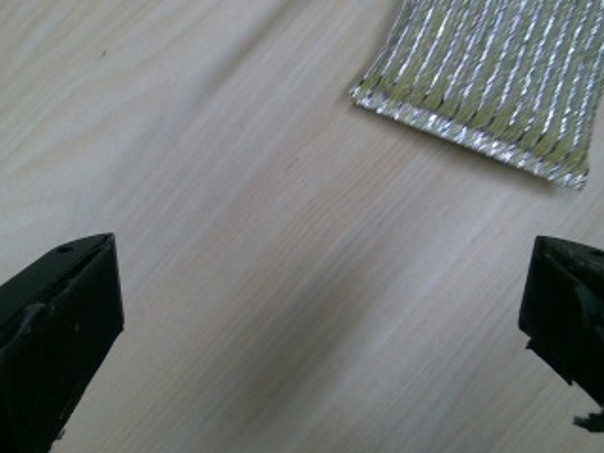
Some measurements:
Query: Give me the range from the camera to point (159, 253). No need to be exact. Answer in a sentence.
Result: From where the picture was taken, point (159, 253) is about 156 mm away.
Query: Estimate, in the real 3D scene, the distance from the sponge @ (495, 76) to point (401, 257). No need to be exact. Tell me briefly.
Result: Straight-line distance, the sponge @ (495, 76) to point (401, 257): 84 mm.
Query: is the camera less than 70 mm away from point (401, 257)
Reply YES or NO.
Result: NO
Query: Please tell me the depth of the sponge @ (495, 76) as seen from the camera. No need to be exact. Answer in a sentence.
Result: The camera sees the sponge @ (495, 76) at a depth of 169 mm.
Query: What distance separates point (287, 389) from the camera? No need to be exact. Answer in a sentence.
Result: The image puts point (287, 389) at a depth of 152 mm.
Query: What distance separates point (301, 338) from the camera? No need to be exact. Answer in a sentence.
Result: The camera sees point (301, 338) at a depth of 155 mm.
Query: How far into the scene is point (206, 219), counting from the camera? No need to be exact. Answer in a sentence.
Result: The z-distance from the camera to point (206, 219) is 158 mm.
